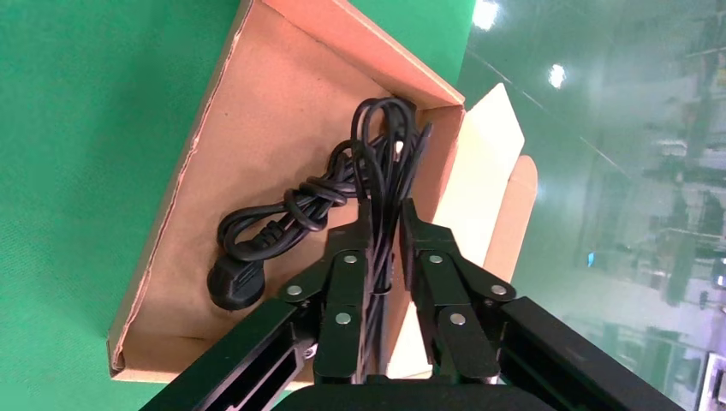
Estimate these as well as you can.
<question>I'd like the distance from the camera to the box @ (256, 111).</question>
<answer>About 24 cm</answer>
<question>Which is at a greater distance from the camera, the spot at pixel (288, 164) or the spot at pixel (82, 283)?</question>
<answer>The spot at pixel (288, 164)</answer>
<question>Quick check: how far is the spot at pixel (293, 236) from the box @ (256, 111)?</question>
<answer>About 8 cm</answer>
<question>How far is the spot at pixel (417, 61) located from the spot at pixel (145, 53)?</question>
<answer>About 17 cm</answer>
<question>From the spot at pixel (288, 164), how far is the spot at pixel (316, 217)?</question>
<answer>About 4 cm</answer>
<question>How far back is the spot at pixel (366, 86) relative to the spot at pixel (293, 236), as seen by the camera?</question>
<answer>About 5 cm</answer>
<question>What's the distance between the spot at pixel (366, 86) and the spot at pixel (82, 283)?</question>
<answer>About 22 cm</answer>
